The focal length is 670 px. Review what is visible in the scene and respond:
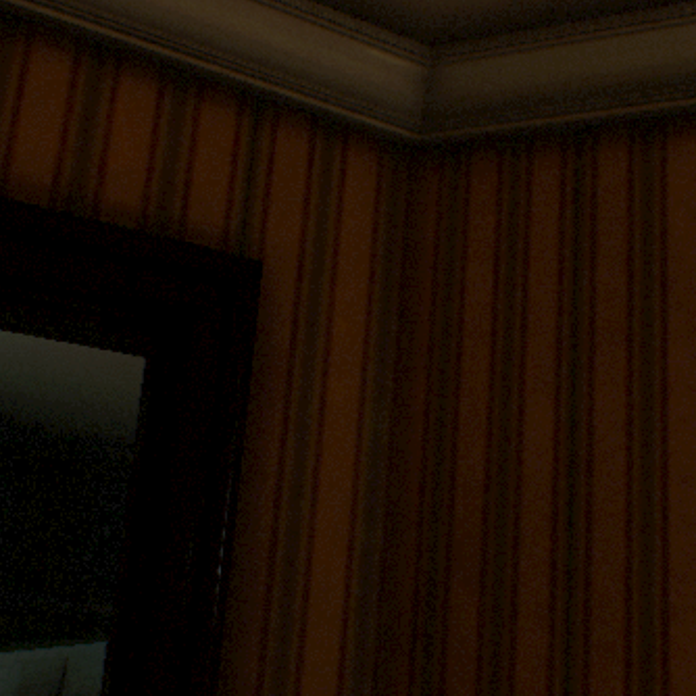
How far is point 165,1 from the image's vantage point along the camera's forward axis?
1766 millimetres

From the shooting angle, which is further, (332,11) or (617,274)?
(332,11)

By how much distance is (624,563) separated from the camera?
1.53 meters

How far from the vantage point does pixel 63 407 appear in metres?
6.53

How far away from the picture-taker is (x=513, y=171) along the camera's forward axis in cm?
196

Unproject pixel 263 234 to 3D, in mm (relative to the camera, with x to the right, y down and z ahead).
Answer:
(-225, -273, 1775)

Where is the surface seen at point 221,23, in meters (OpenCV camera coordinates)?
(-0.33, -0.79, 1.82)

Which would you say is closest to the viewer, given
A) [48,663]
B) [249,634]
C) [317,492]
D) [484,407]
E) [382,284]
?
[249,634]

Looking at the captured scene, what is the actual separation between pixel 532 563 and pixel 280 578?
61 centimetres

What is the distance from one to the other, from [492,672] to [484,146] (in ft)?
4.58

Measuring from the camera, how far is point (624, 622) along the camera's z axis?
1.49m

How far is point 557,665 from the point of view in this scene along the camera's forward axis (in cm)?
148

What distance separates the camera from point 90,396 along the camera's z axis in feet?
19.8

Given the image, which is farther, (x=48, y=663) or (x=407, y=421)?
(x=48, y=663)

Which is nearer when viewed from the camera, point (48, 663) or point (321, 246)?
point (321, 246)

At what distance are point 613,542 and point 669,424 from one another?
308mm

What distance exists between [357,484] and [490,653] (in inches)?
20.3

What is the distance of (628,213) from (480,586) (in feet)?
3.32

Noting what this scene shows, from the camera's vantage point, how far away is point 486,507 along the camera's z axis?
165 centimetres

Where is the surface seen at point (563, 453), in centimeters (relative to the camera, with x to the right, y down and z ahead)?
(52, 27, 166)

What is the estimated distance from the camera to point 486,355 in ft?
5.88

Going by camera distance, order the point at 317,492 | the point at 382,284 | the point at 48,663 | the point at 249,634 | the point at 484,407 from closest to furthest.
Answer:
the point at 249,634 < the point at 317,492 < the point at 484,407 < the point at 382,284 < the point at 48,663

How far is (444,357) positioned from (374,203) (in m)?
0.48
